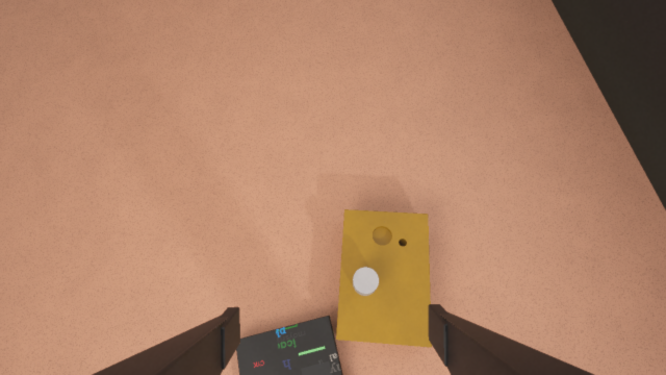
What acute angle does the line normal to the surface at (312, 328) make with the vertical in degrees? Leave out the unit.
0
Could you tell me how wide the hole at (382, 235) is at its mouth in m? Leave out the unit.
0.027
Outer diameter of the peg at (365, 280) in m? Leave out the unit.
0.031
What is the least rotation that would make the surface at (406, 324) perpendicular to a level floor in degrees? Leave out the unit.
90
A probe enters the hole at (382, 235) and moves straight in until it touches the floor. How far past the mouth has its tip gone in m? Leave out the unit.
0.008
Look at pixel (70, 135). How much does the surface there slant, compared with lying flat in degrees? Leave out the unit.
0
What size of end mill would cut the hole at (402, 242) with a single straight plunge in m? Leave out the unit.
0.011
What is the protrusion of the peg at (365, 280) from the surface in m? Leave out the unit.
0.035
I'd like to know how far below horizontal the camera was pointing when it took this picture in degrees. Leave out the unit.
68
